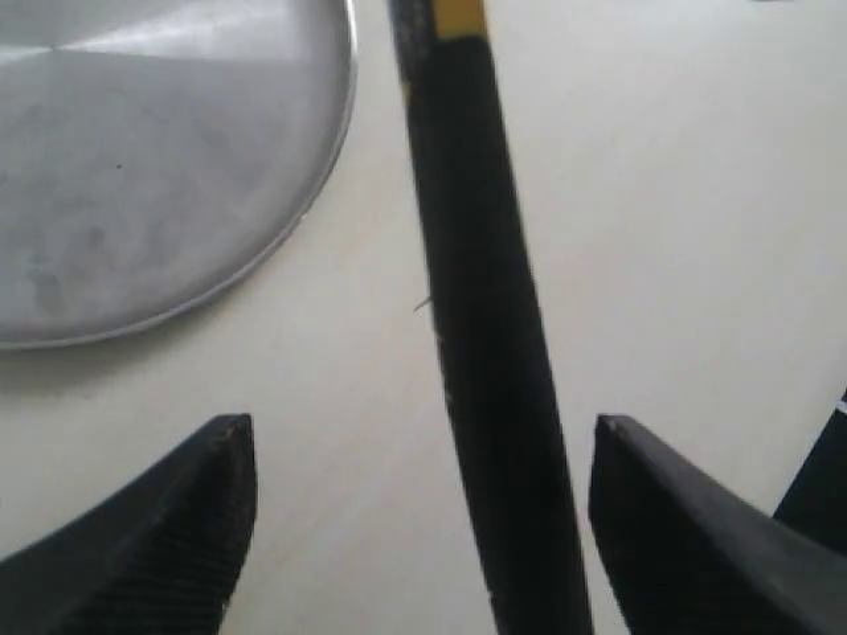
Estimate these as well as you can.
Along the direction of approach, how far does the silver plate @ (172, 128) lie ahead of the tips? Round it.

about 8 in

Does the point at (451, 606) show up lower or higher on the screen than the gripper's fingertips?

lower

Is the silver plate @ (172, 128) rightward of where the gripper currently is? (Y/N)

N

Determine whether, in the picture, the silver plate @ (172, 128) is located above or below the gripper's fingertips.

above

